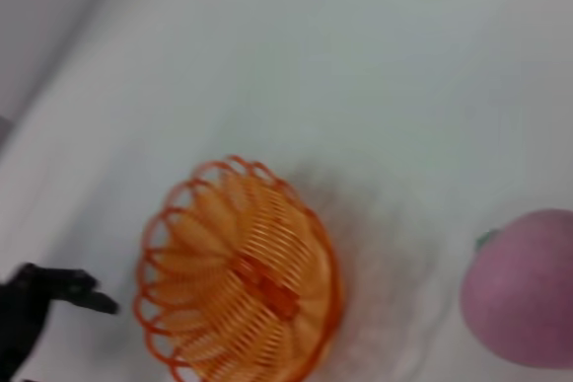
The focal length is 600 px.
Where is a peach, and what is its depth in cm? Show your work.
Location: (540, 285)
Opposite edges: (537, 211), (537, 367)
Size in pixels = 367 - 211 = 156 px
True size ≈ 5.9 cm
Depth = focal length * true size / size in pixels = 600 * 5.9 / 156 = 22.7 cm
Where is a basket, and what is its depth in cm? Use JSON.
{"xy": [230, 281], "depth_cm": 38.8}
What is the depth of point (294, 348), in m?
0.327
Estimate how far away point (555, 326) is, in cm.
21.6
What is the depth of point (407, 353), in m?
0.293
